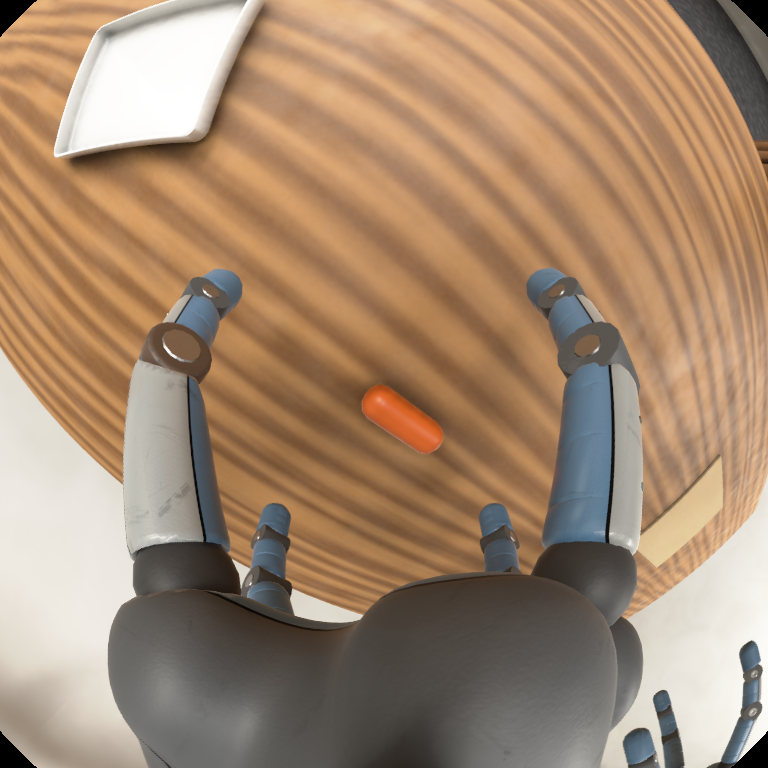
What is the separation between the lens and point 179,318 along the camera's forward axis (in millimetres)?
84

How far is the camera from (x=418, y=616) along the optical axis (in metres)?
0.026

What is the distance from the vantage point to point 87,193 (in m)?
0.146

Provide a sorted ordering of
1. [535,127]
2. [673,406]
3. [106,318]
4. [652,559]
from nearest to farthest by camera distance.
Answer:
[535,127]
[106,318]
[673,406]
[652,559]

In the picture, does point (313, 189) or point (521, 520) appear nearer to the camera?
point (313, 189)

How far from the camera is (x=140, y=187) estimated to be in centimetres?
15.4

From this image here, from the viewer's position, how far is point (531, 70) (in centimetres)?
12.0

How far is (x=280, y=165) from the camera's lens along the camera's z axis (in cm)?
15.9

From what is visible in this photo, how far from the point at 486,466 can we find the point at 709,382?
314 mm

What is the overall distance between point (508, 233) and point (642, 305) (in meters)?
0.144

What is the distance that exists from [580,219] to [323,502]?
1.085 ft

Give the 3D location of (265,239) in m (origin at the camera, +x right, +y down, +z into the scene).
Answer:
(-0.079, -0.096, 0.182)

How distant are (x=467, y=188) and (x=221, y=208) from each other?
164 mm

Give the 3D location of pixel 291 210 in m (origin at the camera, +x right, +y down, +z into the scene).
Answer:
(-0.060, -0.112, 0.174)

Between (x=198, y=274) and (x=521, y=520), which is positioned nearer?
(x=198, y=274)

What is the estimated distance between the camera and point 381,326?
211mm

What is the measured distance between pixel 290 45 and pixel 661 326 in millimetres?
377

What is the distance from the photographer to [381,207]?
0.175 metres

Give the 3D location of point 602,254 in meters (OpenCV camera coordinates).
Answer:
(0.165, -0.098, 0.182)

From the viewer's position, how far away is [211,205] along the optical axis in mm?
168

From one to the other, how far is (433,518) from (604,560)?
28.3cm

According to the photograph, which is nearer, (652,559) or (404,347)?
(404,347)

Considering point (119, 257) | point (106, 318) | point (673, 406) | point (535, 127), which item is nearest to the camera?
point (535, 127)
